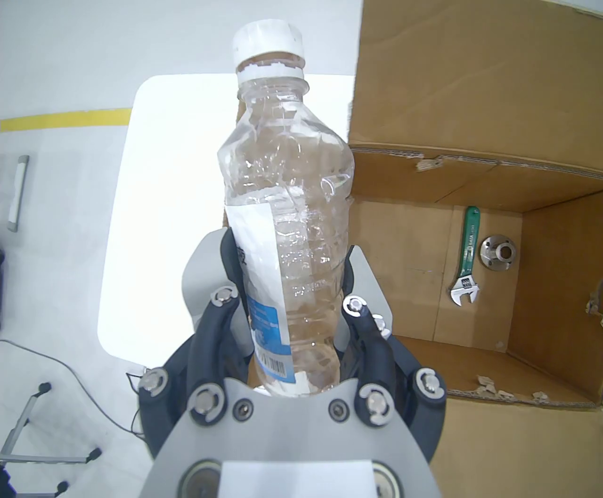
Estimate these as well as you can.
Input: If the green-handled wrench @ (x=465, y=284) swapped spots with whatever lies at the centre of the frame, would the centre item head left or right?
Output: right
Input: Suppose the green-handled wrench @ (x=465, y=284) is centered in the frame; which way should the camera turn to center the white screw cap @ (x=256, y=38) instead, right or left?
Output: left
Input: In a depth map from this camera where larger values mean farther, would the green-handled wrench @ (x=465, y=284) have a larger value than the white screw cap @ (x=256, y=38)?
Output: yes
Input: If x-coordinates increased from the right edge toward the left edge, would the white screw cap @ (x=256, y=38) have a lower x-coordinate than the round metal flange @ (x=497, y=251)?
Output: no
Input: Would a gripper nudging the round metal flange @ (x=497, y=251) straight to the image's closest side edge push it right or left?
Output: right
Input: If the green-handled wrench @ (x=465, y=284) and the white screw cap @ (x=256, y=38) swapped places, would the green-handled wrench @ (x=465, y=284) end up farther from the camera than it is now?
Output: no
